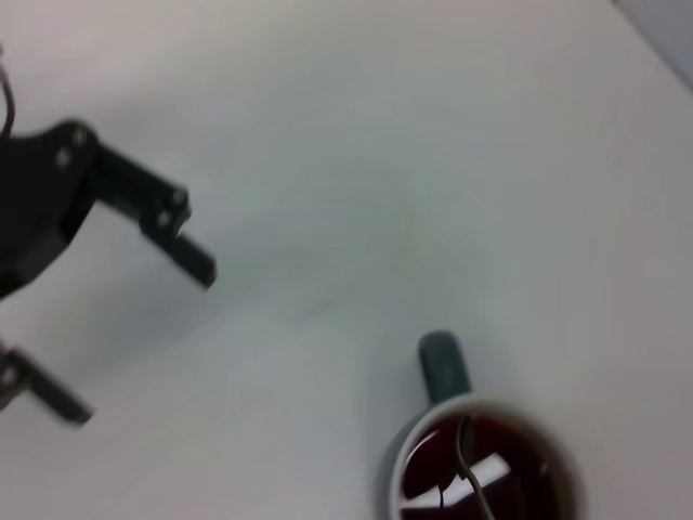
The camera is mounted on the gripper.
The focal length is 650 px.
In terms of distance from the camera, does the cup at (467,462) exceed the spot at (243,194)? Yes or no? No.
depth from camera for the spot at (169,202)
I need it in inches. About 10.0 in.
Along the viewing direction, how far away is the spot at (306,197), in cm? About 40.6 cm.
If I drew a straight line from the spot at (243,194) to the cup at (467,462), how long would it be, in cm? About 21.0 cm.
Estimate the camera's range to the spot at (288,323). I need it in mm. About 377 mm.
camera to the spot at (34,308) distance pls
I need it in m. About 0.388 m.
